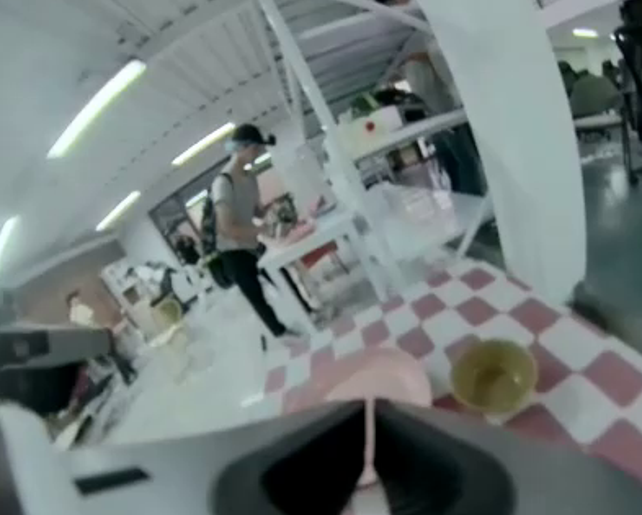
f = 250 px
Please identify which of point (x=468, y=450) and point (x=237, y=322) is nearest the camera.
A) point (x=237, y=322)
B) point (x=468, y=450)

B) point (x=468, y=450)

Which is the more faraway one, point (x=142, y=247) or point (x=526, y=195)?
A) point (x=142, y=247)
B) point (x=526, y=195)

A) point (x=142, y=247)

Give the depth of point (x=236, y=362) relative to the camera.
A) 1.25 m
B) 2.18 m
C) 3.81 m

B) 2.18 m

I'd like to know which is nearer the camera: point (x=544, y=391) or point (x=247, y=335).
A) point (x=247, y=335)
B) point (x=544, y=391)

B) point (x=544, y=391)

